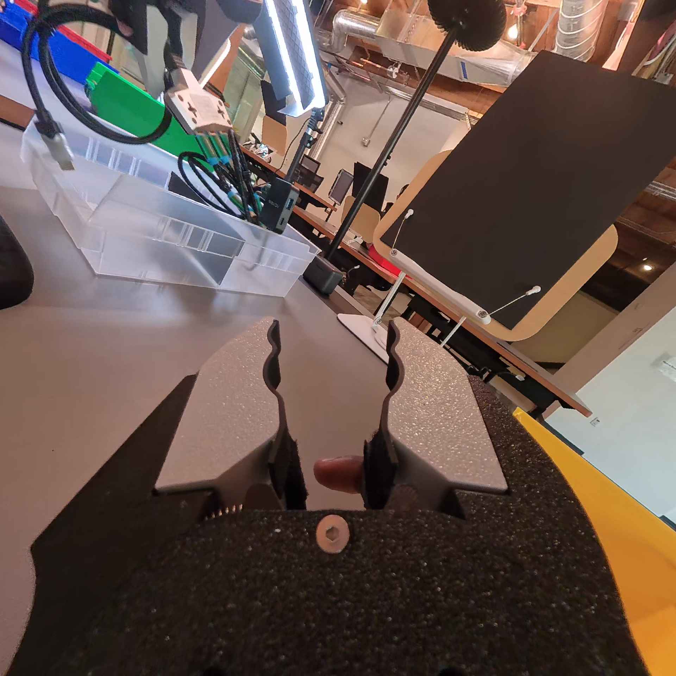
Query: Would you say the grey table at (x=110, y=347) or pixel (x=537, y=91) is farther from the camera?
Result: Pixel (x=537, y=91)
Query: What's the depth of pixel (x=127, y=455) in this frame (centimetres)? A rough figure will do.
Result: Roughly 7 cm
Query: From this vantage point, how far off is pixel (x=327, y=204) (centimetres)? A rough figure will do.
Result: Roughly 273 cm
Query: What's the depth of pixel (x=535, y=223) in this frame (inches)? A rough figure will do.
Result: Roughly 18 in
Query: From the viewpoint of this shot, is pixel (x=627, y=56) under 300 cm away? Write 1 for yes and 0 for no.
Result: 1
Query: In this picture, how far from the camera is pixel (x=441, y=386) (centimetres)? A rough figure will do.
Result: Roughly 9 cm
